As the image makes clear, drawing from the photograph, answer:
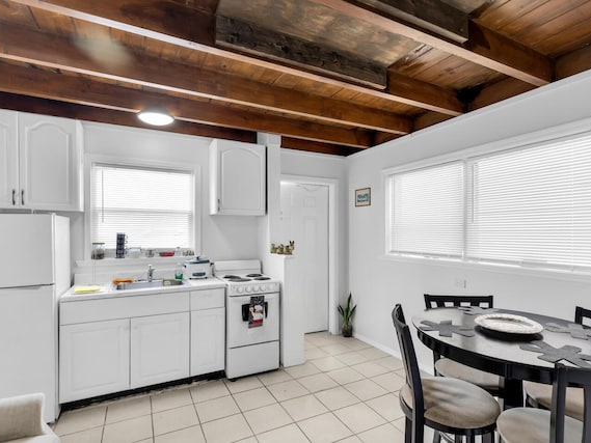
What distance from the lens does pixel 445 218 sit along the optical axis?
132 inches

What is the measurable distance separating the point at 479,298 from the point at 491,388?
78 cm

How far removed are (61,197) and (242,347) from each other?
2.16m

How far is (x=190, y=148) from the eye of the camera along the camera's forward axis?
3879 mm

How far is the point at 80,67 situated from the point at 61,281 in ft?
5.83

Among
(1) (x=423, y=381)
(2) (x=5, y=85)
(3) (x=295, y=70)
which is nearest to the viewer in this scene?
(1) (x=423, y=381)

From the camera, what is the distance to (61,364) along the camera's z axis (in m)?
2.76

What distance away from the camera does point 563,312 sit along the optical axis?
2340 mm

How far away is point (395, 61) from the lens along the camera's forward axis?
2458mm

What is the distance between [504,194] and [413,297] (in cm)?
143

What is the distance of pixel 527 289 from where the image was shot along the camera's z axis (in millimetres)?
2553

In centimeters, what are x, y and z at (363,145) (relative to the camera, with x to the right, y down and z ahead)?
(88, -99, 429)

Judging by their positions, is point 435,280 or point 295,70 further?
point 435,280

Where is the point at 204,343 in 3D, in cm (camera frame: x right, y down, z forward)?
(-89, 120, 328)

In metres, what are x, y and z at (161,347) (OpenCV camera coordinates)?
(-1.23, 1.16, 3.11)

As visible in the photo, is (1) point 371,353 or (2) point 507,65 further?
(1) point 371,353

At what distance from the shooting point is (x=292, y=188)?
4669 millimetres

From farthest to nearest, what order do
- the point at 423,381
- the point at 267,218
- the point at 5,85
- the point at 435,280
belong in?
the point at 267,218
the point at 435,280
the point at 5,85
the point at 423,381

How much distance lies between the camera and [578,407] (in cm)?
167

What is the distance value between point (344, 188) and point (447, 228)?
1784 mm

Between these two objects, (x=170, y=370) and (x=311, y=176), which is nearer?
(x=170, y=370)

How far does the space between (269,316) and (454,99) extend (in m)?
2.80

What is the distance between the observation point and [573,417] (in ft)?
5.41
